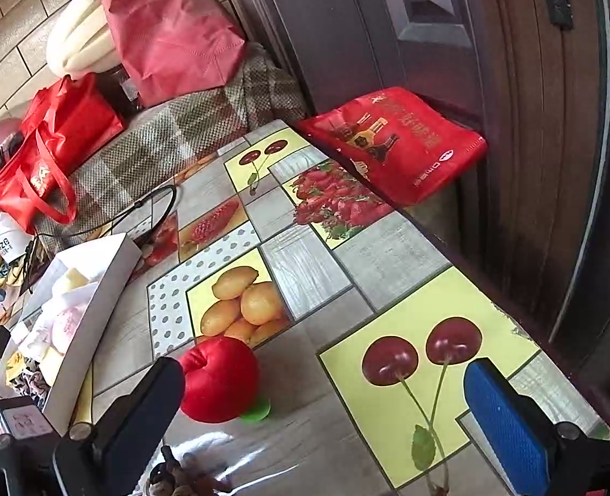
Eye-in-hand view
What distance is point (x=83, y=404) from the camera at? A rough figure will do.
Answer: 12 inches
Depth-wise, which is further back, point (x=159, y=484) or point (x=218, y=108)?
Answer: Point (x=218, y=108)
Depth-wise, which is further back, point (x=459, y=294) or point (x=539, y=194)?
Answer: Point (x=539, y=194)
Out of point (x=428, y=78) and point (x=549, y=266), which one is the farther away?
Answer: Point (x=428, y=78)
